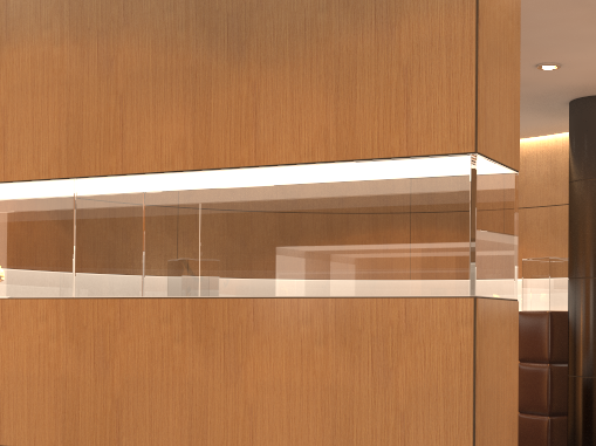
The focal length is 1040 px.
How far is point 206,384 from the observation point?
3268 mm

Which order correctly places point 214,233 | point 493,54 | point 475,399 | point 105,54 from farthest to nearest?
point 105,54 > point 214,233 > point 493,54 > point 475,399

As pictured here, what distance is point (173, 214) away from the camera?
11.1 ft

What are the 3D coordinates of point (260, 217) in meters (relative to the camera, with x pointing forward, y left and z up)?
(3.23, 0.11, 0.02)

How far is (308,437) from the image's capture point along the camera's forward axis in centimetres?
308

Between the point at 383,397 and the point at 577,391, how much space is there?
6.05 metres

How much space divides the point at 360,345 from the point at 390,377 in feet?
0.44

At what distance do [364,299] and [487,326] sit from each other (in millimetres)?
368

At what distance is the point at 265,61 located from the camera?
3.27 meters

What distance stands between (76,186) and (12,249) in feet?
1.14

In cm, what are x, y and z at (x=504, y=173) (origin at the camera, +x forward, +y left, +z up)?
(312, -62, 15)

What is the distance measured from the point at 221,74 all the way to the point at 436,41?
723 mm

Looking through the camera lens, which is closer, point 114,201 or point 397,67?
point 397,67

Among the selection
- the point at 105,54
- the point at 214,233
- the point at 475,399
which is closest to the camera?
the point at 475,399

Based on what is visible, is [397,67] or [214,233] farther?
[214,233]

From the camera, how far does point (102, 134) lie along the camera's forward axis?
3.55m

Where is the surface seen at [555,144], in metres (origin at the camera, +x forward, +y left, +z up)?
(10.60, -2.65, 0.81)

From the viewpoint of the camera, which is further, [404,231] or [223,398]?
[223,398]

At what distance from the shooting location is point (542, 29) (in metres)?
6.84

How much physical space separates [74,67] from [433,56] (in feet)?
4.28

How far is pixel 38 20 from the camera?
3.73 metres

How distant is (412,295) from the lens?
2961mm

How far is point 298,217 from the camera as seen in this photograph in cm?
317
